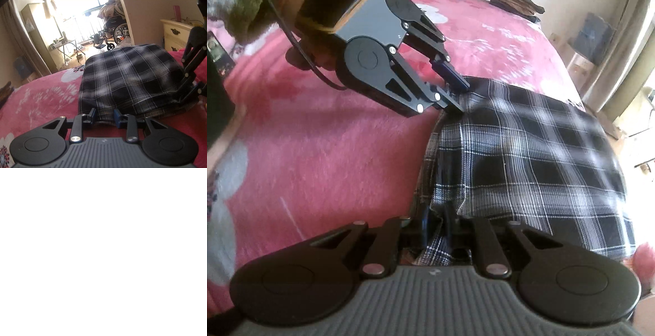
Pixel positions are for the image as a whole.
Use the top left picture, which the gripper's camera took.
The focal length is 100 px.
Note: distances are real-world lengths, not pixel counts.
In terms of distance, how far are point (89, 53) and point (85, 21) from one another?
4.168ft

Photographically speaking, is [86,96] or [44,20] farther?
[44,20]

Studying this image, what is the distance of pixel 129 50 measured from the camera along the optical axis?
0.286 meters

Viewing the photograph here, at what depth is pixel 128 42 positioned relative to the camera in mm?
1361

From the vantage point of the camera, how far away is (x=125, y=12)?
953 mm

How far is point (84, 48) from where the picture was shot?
248.1 cm

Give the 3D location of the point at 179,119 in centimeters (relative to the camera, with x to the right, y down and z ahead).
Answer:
(13.0, 5.8, 12.7)

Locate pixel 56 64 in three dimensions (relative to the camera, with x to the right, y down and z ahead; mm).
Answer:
(-1034, -476, 1845)

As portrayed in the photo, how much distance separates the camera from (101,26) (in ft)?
8.174

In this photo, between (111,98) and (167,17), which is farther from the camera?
(167,17)

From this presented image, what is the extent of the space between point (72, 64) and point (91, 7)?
1.835m

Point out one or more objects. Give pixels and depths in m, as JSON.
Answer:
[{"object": "pink floral bed", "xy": [42, 93], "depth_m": 0.293}, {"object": "folded plaid garment", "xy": [129, 80], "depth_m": 0.195}]

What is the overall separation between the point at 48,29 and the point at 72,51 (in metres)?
0.979

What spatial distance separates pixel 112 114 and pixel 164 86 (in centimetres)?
11.0

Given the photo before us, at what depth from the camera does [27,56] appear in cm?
122.0

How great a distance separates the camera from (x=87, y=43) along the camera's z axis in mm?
2818

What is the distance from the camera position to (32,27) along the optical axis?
118.6 centimetres
